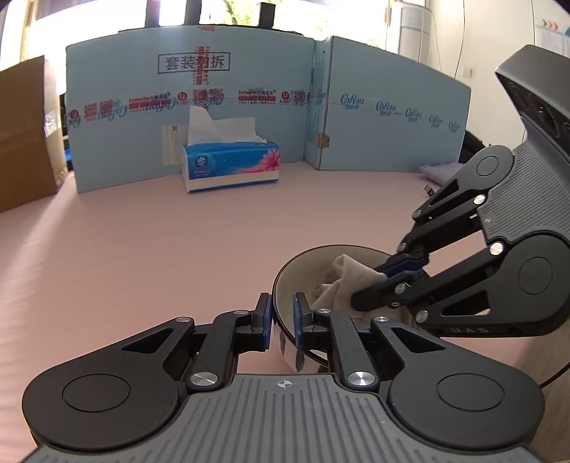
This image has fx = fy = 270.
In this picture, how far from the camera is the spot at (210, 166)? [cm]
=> 37.4cm.
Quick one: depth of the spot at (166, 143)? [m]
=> 0.415m.
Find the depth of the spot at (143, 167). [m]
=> 0.415m.
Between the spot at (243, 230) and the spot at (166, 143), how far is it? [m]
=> 0.249m.
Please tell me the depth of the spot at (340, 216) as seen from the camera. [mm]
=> 357mm.
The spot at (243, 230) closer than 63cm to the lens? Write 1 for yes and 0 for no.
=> 1
